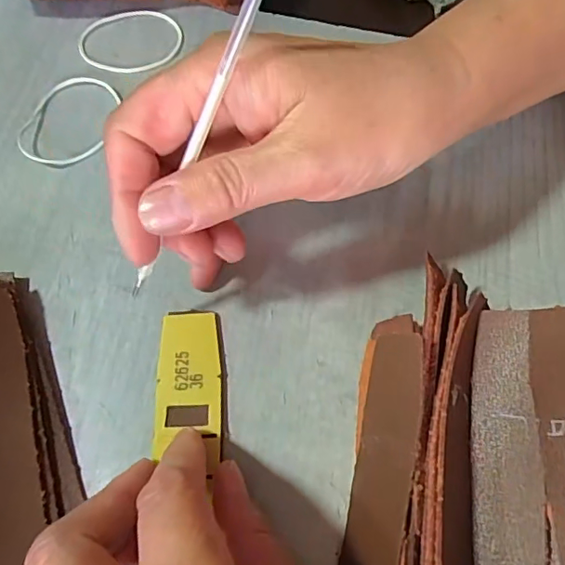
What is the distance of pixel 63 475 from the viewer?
0.197 metres

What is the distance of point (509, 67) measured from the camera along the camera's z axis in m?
0.200

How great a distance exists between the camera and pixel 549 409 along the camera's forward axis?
0.622 ft

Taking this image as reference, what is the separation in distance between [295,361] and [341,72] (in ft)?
0.379

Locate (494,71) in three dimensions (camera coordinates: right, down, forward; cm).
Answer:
(7.9, -7.8, 19.4)

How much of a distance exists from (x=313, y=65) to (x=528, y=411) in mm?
144

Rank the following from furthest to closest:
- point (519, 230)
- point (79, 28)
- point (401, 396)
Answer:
point (79, 28)
point (519, 230)
point (401, 396)

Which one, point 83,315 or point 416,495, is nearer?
point 416,495

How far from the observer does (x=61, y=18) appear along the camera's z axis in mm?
291

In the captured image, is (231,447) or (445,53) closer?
(445,53)

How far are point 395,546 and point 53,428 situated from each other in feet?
0.436

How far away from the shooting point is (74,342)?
220mm

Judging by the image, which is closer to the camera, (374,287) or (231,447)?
(231,447)

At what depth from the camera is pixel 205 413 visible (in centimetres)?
20.9

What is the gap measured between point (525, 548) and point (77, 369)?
18.1 cm

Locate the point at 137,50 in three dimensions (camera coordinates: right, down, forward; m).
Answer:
(-0.078, -0.126, 0.285)

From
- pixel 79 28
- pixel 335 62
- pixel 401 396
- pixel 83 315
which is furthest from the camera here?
pixel 79 28

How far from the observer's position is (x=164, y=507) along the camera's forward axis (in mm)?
146

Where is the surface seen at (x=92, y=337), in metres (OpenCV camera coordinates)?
(-0.080, 0.023, 0.221)

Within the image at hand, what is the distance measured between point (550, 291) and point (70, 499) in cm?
21.8

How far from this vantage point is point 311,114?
6.60 inches

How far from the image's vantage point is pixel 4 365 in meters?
0.202

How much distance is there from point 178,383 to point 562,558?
0.149 metres
